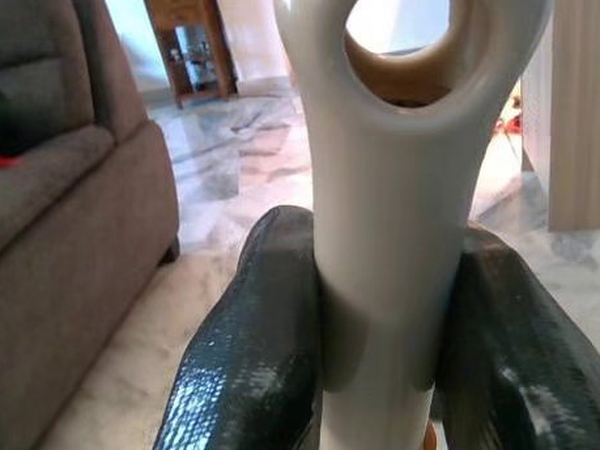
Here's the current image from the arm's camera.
- camera-nearest of pixel (x=11, y=221) and pixel (x=403, y=229): pixel (x=403, y=229)
- camera range to the broom at (x=403, y=200): 62 millimetres
- pixel (x=554, y=308) depth value: 66 millimetres
- pixel (x=437, y=285) → the broom at (x=403, y=200) length: 16 millimetres
- pixel (x=344, y=288) depth estimate: 72 millimetres
